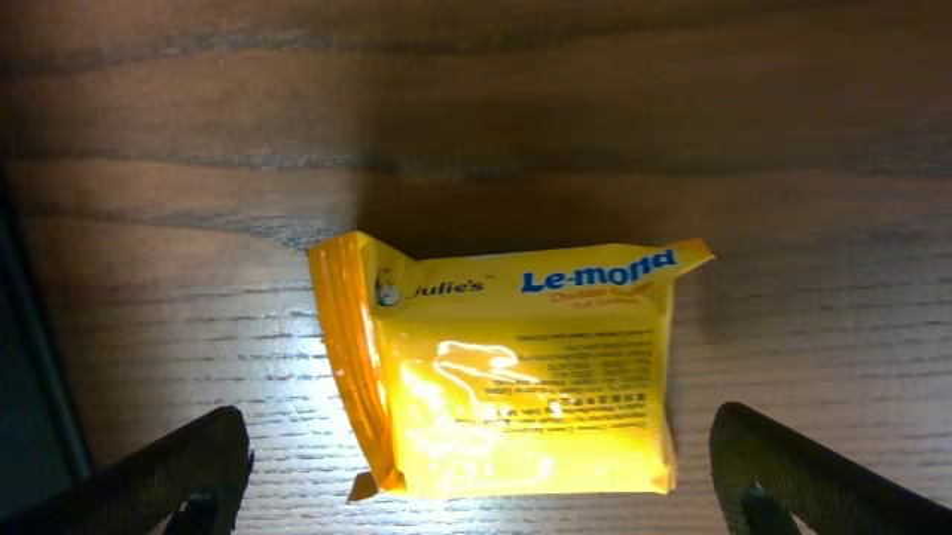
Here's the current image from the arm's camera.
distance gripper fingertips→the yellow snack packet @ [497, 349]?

21 millimeters.

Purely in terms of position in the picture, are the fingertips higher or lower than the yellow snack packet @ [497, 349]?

Lower.

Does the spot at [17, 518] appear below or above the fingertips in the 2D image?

Below.

